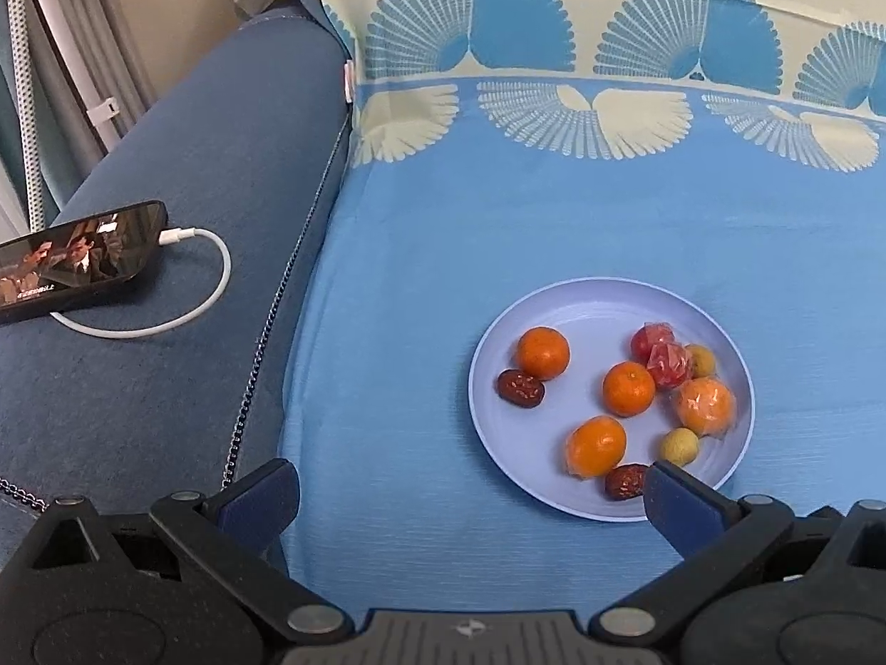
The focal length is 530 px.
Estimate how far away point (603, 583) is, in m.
0.288
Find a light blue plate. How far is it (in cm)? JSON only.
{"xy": [595, 315], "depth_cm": 41.1}
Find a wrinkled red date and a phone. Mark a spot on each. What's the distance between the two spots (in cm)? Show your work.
Wrinkled red date: pixel (516, 386), depth ≈ 36.2 cm
Phone: pixel (88, 260), depth ≈ 25.4 cm
Gap across the image ≈ 27.2 cm
Depth gap = 36.2 − 25.4 = 10.8 cm
Total distance = √(gap across the image² + depth gap²) = √(27.2² + 10.8²) = 29.3 cm
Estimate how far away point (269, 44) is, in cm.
51.7
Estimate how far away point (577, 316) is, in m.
0.410
